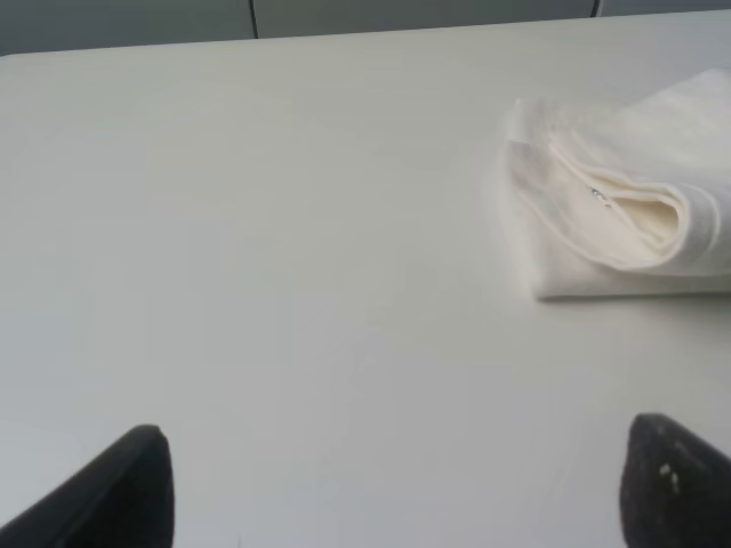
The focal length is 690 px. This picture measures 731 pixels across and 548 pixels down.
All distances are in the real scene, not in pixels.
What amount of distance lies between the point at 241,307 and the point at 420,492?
170 mm

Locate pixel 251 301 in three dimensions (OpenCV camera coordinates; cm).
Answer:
(-8.1, 1.6, 46.6)

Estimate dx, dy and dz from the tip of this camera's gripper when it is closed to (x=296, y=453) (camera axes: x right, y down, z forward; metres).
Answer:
(-0.047, 0.071, 0.276)

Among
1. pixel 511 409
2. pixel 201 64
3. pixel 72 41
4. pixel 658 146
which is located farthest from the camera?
pixel 72 41

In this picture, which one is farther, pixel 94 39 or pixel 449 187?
pixel 94 39

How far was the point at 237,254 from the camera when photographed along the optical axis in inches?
19.36

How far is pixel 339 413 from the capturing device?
416mm

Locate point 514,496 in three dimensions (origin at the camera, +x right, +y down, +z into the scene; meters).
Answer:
(0.079, 0.121, 0.387)

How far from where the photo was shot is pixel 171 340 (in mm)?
446

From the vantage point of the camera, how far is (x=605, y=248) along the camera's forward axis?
1.493ft

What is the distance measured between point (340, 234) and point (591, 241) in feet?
0.571

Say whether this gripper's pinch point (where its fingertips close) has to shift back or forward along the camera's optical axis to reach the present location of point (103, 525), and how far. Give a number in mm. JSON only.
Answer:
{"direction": "back", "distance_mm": 29}

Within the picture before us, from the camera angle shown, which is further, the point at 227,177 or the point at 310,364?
the point at 227,177

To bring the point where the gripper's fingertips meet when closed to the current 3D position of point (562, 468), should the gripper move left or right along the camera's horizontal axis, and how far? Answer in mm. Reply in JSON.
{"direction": "right", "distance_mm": 105}

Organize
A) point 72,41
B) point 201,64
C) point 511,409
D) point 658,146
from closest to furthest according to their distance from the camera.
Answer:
point 511,409, point 658,146, point 201,64, point 72,41

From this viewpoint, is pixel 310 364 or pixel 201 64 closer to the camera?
pixel 310 364

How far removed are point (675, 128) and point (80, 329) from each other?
43.8cm

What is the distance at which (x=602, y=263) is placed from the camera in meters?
0.444

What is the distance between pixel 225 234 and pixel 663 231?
0.969 feet

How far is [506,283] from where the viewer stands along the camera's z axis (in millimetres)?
480

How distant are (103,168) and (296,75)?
18.7 cm

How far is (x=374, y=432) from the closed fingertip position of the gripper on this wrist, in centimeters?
29.2

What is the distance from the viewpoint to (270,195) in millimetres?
528

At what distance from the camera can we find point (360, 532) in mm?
373

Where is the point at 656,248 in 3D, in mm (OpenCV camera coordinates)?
(176, -18, 432)

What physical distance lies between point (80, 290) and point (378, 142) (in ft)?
0.835

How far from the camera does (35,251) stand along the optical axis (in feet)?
1.602
